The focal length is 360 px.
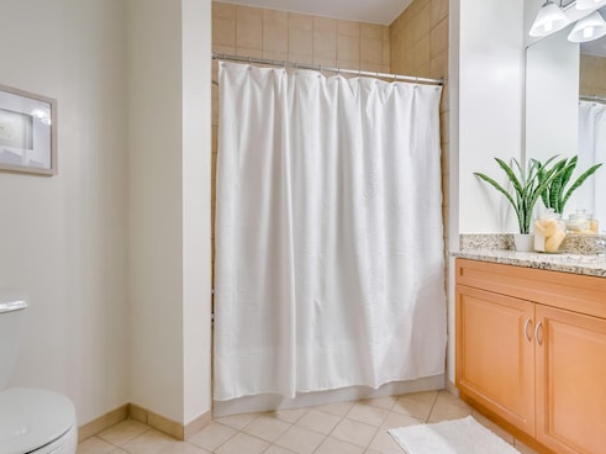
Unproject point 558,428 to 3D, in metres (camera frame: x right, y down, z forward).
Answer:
(1.02, 0.81, 1.53)

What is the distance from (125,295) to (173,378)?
1.62 ft

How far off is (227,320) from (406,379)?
1.13 meters

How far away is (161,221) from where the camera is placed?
5.58ft

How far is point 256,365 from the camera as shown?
189 centimetres

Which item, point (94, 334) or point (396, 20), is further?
point (396, 20)

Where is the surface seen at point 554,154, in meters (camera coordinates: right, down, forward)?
(1.45, -0.42, 2.18)

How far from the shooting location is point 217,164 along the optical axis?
1799mm

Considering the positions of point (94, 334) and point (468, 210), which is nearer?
point (94, 334)

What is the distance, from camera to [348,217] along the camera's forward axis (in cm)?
202

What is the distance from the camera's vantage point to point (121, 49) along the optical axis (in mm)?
1779

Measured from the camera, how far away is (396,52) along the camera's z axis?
9.40 ft

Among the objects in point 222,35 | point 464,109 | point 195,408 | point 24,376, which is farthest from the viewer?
point 222,35

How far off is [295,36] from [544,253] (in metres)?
2.23

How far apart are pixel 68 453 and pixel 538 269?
1.86 metres

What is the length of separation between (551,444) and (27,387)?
2116 mm

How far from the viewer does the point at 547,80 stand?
219 cm

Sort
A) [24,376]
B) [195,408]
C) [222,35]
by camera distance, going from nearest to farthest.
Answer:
[24,376] < [195,408] < [222,35]

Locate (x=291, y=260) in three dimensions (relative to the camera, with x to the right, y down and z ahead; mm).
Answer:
(-62, 174, 1854)

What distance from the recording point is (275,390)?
191 cm

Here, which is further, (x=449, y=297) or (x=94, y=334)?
(x=449, y=297)

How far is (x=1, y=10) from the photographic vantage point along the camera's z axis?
1328 millimetres

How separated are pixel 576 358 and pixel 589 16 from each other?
1.74 meters
